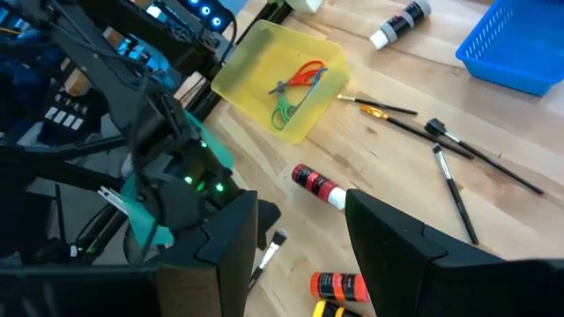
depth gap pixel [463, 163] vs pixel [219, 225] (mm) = 296
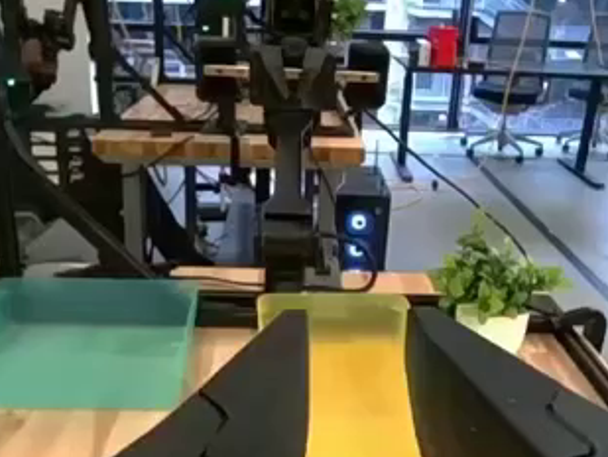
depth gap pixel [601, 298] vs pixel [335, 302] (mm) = 2027
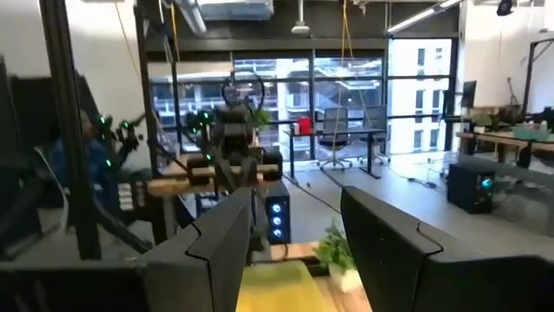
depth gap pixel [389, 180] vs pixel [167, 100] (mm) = 758
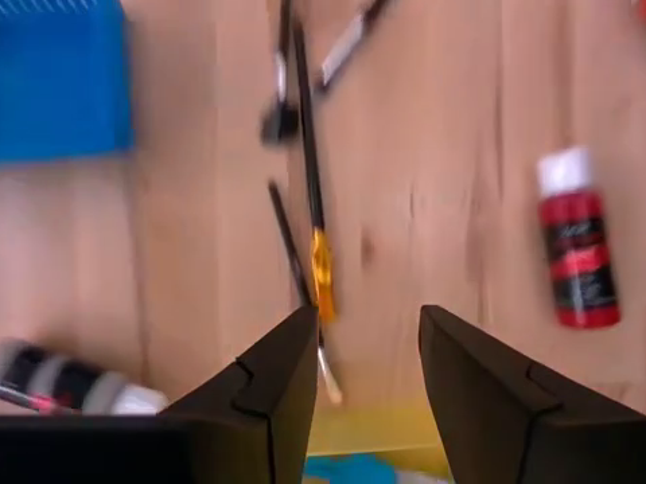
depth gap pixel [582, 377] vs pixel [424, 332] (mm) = 161
